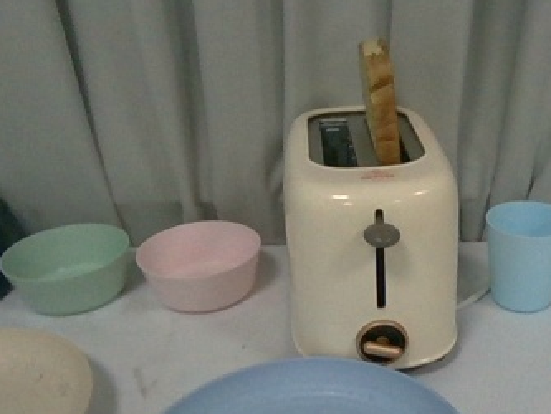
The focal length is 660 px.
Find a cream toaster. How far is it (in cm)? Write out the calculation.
Pixel: (373, 226)
Edge pixels: (287, 236), (457, 236)
Size in the image = 457 − 287 = 170 px
True size ≈ 12.6 cm
Distance from the camera = focal length × true size ÷ size in the image = 660 × 12.6 ÷ 170 = 48.9 cm
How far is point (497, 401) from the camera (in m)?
0.500
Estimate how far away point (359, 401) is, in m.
0.488
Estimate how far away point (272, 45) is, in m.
0.602
